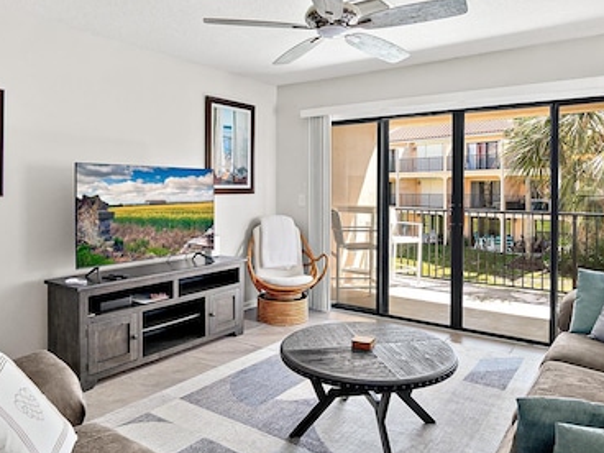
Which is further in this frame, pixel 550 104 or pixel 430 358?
pixel 550 104

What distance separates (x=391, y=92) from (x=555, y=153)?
1.56 meters

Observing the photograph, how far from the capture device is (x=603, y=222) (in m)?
3.84

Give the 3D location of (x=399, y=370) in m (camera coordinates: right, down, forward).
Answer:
(0.46, 0.67, 2.33)

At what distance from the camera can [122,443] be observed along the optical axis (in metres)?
1.65

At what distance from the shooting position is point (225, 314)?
4.28m

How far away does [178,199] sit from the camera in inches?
158

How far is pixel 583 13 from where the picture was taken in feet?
10.2

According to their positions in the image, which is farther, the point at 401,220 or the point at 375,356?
the point at 401,220

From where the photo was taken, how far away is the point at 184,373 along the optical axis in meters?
3.53

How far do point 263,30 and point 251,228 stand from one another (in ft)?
7.59

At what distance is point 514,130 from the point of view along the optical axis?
415 cm

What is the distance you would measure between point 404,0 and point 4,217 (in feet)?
9.78

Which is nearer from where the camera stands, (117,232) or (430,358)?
(430,358)

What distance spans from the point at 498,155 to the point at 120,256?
327 cm

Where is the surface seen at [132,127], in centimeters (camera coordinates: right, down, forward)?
(-142, -84, 399)

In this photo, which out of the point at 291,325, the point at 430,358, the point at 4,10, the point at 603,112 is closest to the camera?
the point at 430,358

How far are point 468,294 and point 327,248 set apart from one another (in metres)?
1.48

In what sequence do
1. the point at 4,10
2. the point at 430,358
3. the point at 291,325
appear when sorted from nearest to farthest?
the point at 430,358
the point at 4,10
the point at 291,325

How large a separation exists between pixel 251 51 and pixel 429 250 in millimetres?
2562

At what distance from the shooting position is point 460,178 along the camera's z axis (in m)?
4.44

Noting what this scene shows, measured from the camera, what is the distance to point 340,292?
17.8 feet

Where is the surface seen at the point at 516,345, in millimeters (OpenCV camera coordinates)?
(1767, 970, 4051)
